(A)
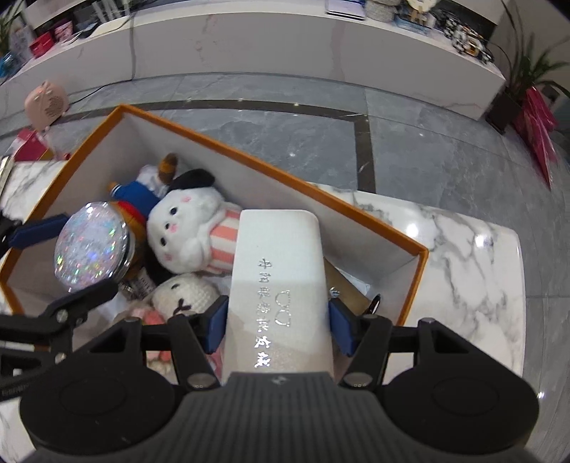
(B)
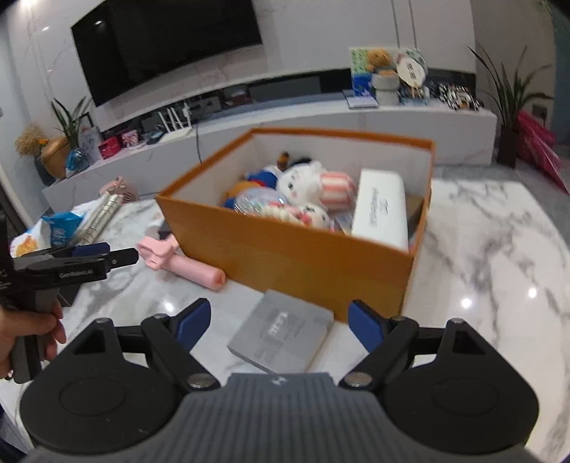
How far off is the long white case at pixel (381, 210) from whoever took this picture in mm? Looks like 258 mm.
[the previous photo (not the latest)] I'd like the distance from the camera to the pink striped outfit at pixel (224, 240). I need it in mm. Somewhere near 209 mm.
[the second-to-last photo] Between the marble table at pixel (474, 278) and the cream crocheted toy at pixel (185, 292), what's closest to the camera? The cream crocheted toy is closest.
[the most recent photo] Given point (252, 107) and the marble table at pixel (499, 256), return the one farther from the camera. Farther: point (252, 107)
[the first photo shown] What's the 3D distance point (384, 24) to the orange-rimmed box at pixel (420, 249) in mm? That's roughly 1023 mm.
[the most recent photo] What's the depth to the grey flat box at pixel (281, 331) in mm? Maybe 245 mm.
